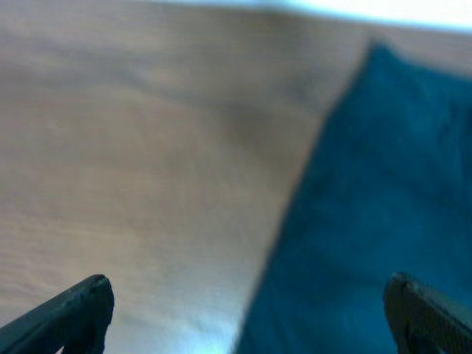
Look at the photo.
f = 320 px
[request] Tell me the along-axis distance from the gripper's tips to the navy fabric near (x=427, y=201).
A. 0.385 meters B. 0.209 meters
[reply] B
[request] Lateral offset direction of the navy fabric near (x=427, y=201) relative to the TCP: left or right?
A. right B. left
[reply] A
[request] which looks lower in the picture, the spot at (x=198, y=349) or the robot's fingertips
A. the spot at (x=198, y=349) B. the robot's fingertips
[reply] A
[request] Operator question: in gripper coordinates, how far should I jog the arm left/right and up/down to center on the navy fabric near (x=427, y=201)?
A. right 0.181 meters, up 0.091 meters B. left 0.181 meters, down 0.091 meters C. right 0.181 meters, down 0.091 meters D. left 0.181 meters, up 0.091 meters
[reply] C
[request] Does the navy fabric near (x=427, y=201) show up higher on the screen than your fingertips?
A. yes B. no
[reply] A
